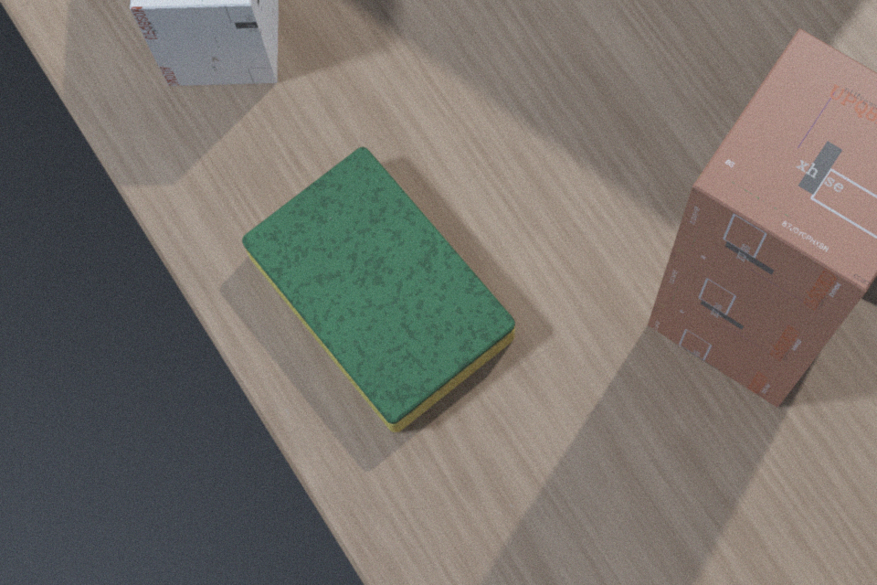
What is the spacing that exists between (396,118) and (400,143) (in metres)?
0.01

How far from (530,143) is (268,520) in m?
0.90

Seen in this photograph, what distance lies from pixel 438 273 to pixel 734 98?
0.569ft

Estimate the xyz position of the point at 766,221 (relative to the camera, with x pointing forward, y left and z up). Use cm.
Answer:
(57.0, -11.5, 2.5)

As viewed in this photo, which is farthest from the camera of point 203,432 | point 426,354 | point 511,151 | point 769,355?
point 203,432

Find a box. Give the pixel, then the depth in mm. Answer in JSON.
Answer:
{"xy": [779, 225], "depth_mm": 569}

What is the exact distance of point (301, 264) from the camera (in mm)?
745

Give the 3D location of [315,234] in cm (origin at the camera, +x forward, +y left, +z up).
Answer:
(74.9, 5.7, 2.7)

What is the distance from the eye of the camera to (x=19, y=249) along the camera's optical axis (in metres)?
1.69

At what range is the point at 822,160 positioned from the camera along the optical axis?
575 millimetres

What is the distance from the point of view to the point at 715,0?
2.633ft

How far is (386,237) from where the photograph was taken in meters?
0.75

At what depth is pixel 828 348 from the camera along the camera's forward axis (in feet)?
2.46

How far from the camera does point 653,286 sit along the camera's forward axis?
30.03 inches

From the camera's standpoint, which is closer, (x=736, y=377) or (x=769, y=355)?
(x=769, y=355)

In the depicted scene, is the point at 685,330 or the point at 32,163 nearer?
the point at 685,330

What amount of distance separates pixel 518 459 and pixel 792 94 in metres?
0.23

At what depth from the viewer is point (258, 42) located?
75.4cm
